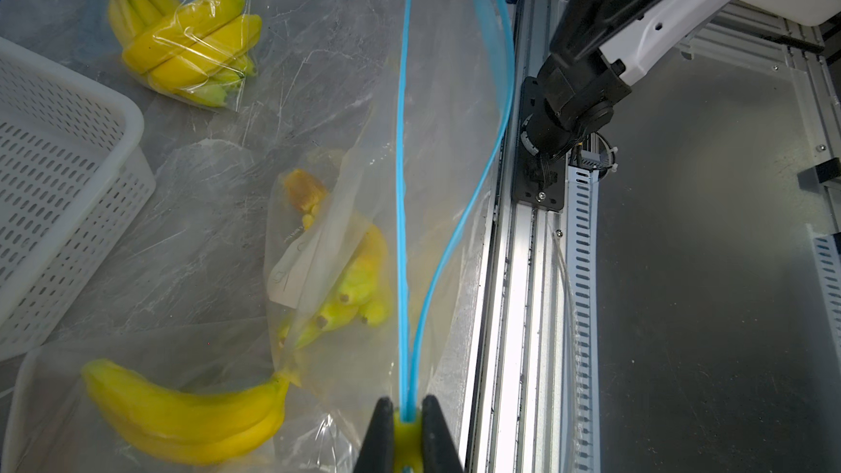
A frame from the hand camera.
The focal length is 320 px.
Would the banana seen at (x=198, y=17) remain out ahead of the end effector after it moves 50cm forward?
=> No
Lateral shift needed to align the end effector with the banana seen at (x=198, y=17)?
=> Estimate: 0.233m to the left.
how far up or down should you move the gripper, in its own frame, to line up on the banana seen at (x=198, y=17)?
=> Shift 0.123m up.
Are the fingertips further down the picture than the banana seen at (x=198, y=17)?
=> Yes.
